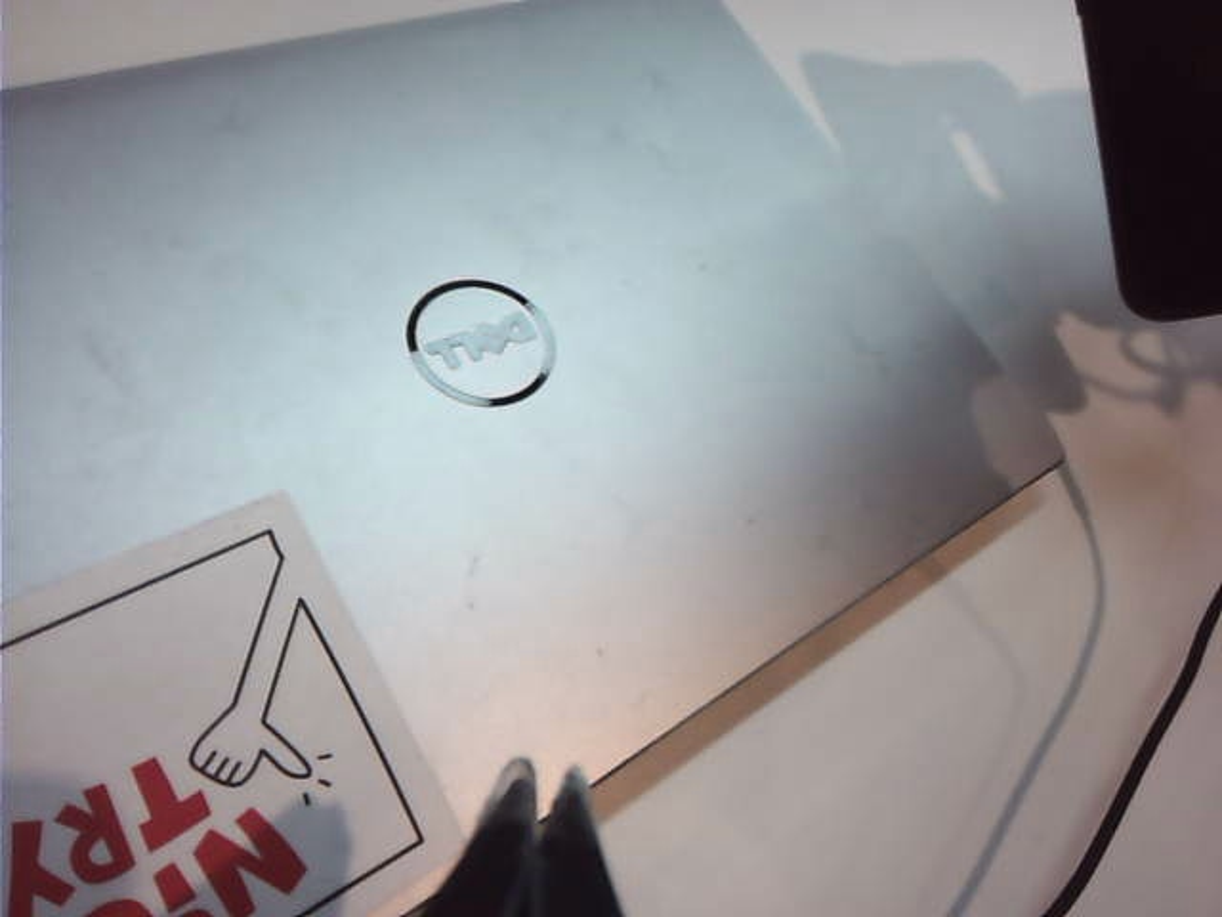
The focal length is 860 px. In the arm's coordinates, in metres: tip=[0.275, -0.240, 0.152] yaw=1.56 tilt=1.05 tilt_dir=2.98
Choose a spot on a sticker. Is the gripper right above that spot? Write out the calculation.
Sticker: pixel (172, 736)
Going straight down, the gripper lands at: (448, 880)
Gap right in the image ≈ -0.058 m
Gap up in the image ≈ 0.023 m
Image right, in the arm's axes = (cos(yaw), sin(yaw)) = (cos(1.56), sin(1.56)) = (0.011, 1.000)
Image up, in the arm's axes = (-sin(yaw), cos(yaw)) = (-1.000, 0.011)
Move = gap right × image right + gap up × image up = -0.058 × (0.011, 1.000) + 0.023 × (-1.000, 0.011) = (-0.024, -0.058) m
Target = tip + move = (0.275, -0.240) + (-0.024, -0.058) = (0.251, -0.298) m
Distance to move = √((-0.024)² + (-0.058)²) = 0.063 m
Lined up (within 0.02 m)? 0.063 ≥ 0.02, so no
